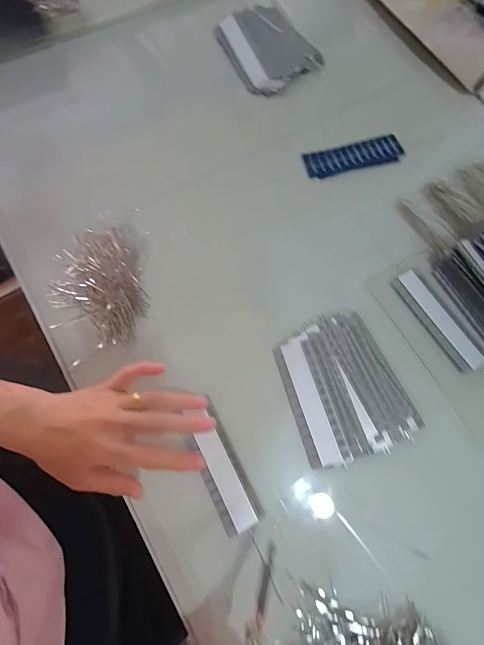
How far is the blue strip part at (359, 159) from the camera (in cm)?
46.0
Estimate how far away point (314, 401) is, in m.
0.345
